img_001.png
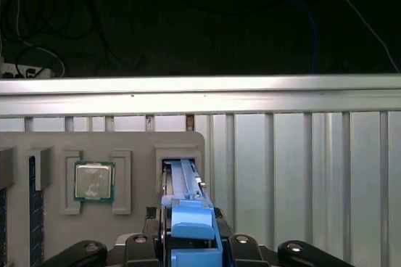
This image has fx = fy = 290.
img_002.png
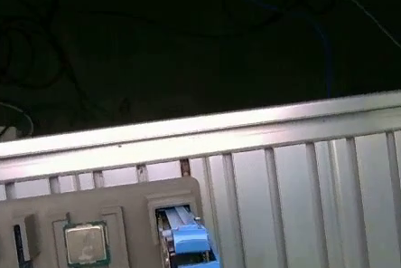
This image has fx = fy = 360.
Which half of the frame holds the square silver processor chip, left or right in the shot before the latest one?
Left

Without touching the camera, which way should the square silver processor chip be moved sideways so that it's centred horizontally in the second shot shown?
Right

